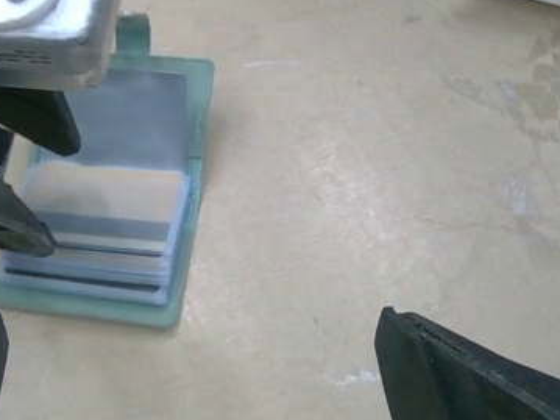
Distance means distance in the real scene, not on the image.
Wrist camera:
the point at (531,56) to the point at (362,41) dist:
10.3 centimeters
range to the point at (172,211):
36.0 centimeters
sensor-to-point at (531,56) distance:
43.6 centimeters
distance camera to the point at (50,236):
31.7 centimeters
the point at (362,41) depth estimate:
44.3 centimeters
the point at (440,169) camera depth:
39.8 centimeters
